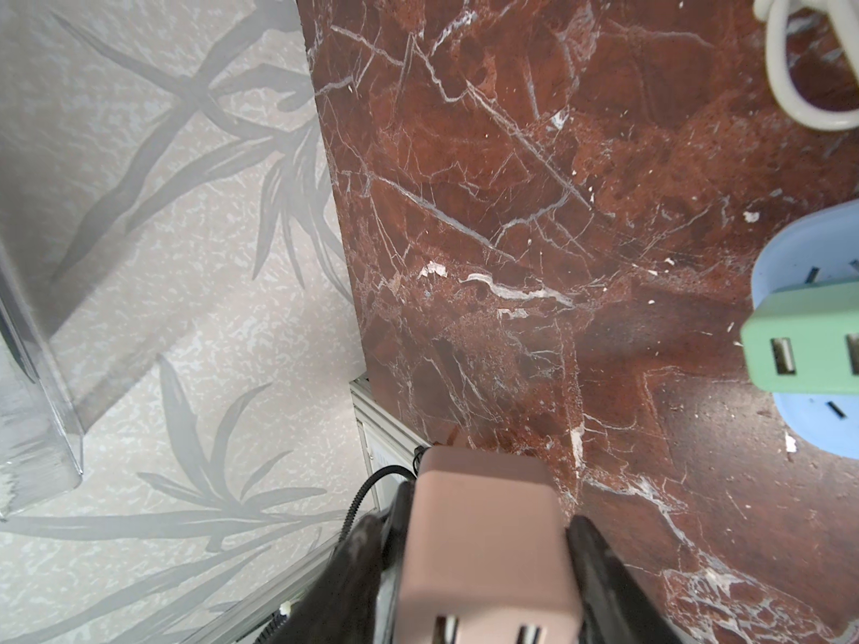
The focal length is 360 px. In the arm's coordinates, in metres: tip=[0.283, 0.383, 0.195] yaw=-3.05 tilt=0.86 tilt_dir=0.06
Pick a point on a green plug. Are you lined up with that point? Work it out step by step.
Green plug: pixel (832, 338)
Going straight down, the gripper lands at: (713, 323)
Offset right in the image ≈ 0.047 m
Offset up in the image ≈ 0.035 m (measured parallel to the ground, though from here the point appears below the landing spot)
Image right, in the arm's axes = (cos(yaw), sin(yaw)) = (cos(-3.05), sin(-3.05)) = (-0.996, -0.091)
Image up, in the arm's axes = (-sin(yaw), cos(yaw)) = (0.091, -0.996)
Move = offset right × image right + offset up × image up = 0.047 × (-0.996, -0.091) + 0.035 × (0.091, -0.996) = (-0.044, -0.039) m
New position = tip + move = (0.283, 0.383) + (-0.044, -0.039) = (0.239, 0.344) m
Distance to move = √((-0.044)² + (-0.039)²) = 0.059 m
Lined up (within 0.02 m)? 0.059 ≥ 0.02, so no
